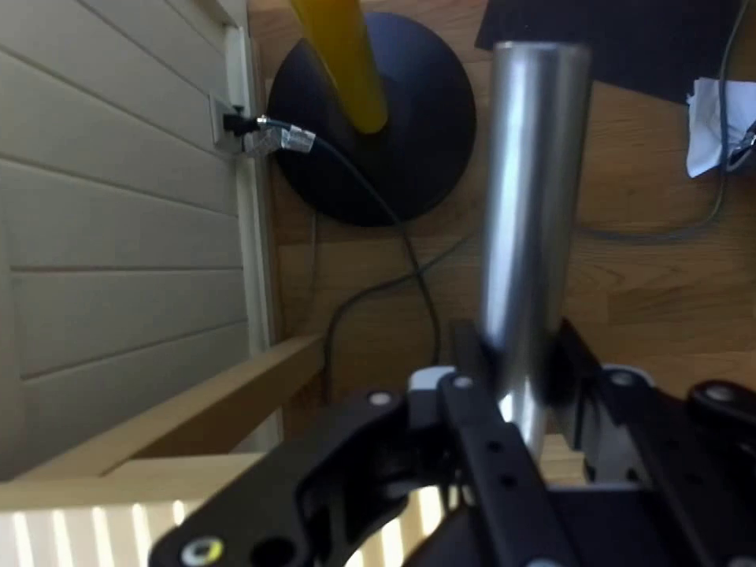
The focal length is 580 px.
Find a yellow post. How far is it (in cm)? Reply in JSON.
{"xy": [332, 22], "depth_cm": 51.5}
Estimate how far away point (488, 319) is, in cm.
15.1
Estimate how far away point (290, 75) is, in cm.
95.5
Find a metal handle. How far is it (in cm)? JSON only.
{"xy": [539, 69], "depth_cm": 12.9}
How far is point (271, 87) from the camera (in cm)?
98.8
